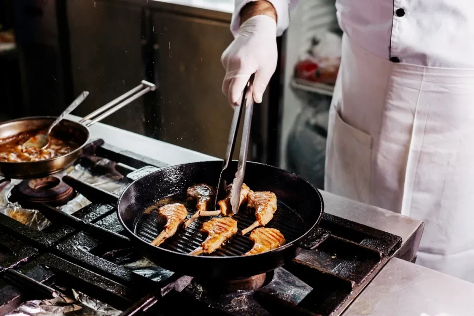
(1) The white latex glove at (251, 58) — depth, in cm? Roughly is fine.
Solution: about 135 cm
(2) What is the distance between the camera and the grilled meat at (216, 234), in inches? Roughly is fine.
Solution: about 45 in
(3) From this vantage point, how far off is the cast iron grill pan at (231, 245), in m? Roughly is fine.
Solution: about 1.16 m
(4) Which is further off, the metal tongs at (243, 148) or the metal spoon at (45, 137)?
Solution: the metal spoon
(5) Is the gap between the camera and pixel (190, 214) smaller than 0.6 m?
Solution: no
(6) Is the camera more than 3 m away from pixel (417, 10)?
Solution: no
